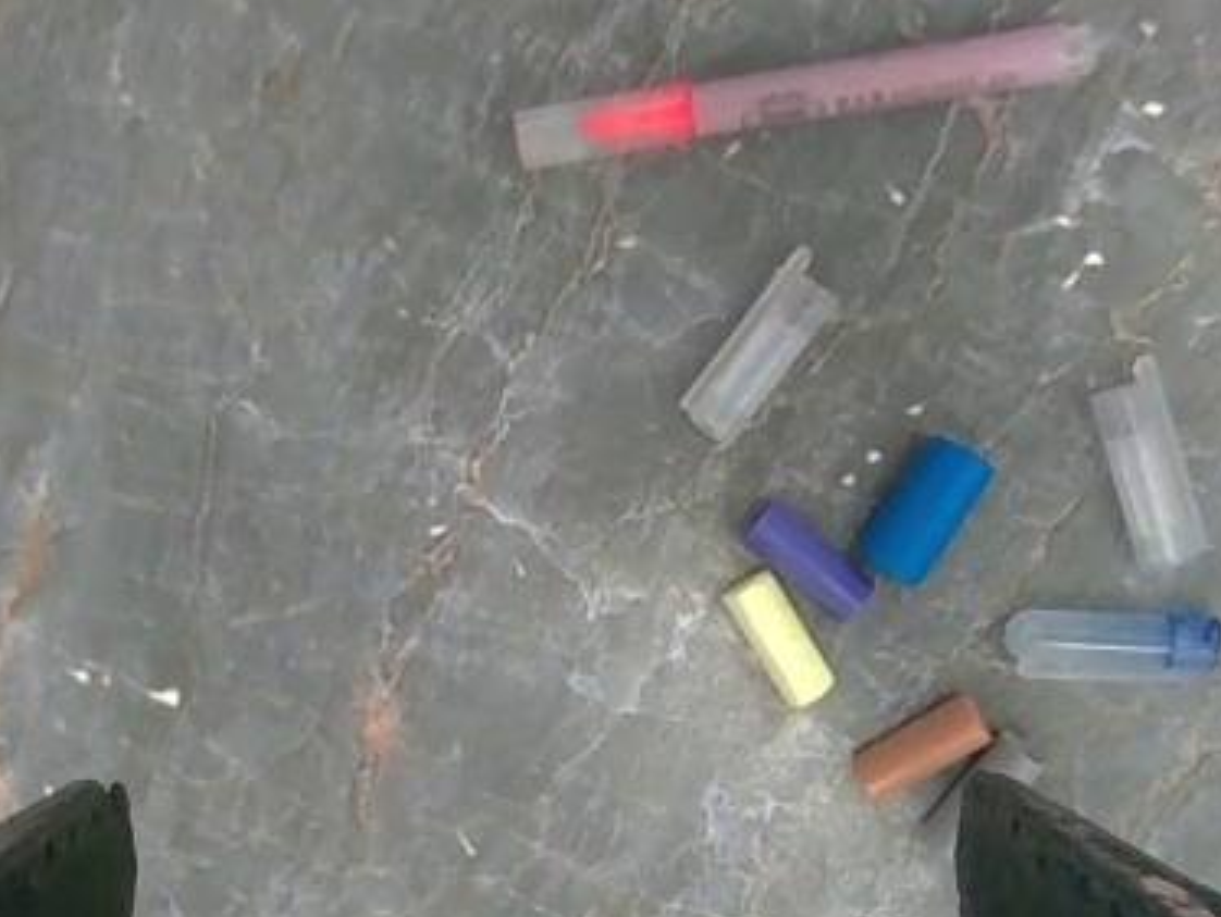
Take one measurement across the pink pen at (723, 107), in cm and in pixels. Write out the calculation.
Physical size ≈ 12.1 cm
Opposite edges: (516, 141), (1103, 45)
Apparent size = sqrt((1103 - 516)^2 + (141 - 45)^2) = 595 px
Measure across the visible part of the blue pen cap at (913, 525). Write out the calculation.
Physical size ≈ 3.1 cm
Opposite edges: (882, 573), (966, 448)
Apparent size = sqrt((966 - 882)^2 + (573 - 448)^2) = 151 px
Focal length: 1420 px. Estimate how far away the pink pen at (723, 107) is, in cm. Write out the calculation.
Distance from the camera = focal length * physical size / apparent size = 1420 * 12.1 / 595 = 28.9 cm
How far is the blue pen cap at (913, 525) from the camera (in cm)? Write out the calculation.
Distance from the camera = focal length * physical size / apparent size = 1420 * 3.1 / 151 = 29.2 cm
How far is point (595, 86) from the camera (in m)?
0.309
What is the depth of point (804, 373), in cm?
31.3
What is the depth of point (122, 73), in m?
0.329
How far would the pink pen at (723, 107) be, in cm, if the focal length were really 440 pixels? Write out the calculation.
Distance from the camera = focal length * physical size / apparent size = 440 * 12.1 / 595 = 8.9 cm
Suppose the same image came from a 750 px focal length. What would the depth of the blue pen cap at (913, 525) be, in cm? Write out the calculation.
Distance from the camera = focal length * physical size / apparent size = 750 * 3.1 / 151 = 15.4 cm
